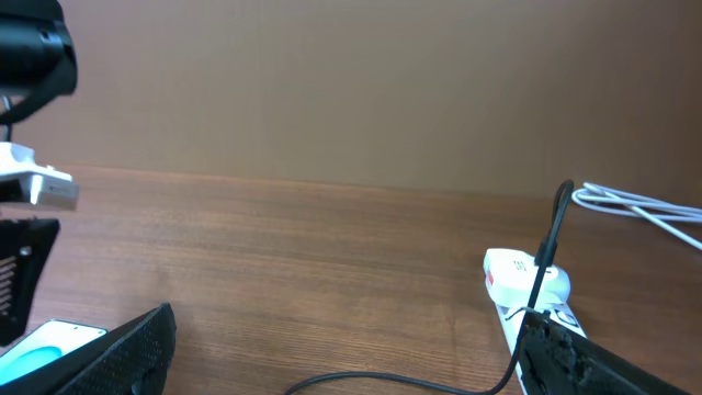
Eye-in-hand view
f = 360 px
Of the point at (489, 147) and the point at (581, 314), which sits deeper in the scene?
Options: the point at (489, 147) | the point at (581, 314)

the point at (489, 147)

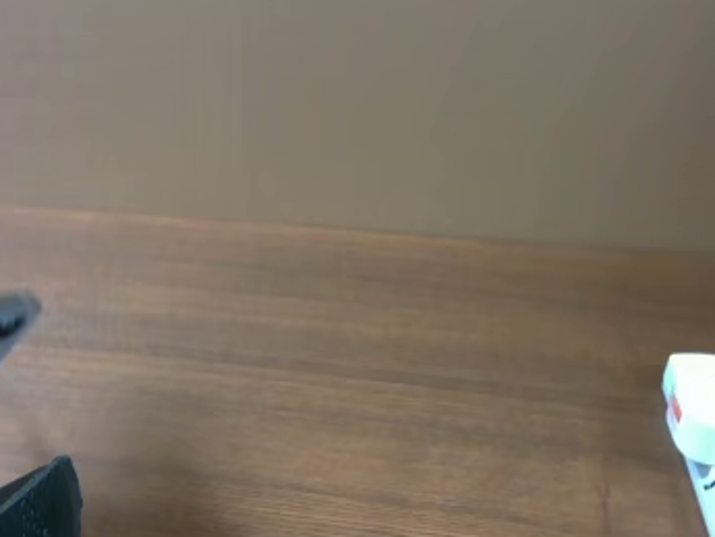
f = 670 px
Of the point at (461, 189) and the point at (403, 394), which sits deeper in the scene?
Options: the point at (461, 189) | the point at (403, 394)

the point at (461, 189)

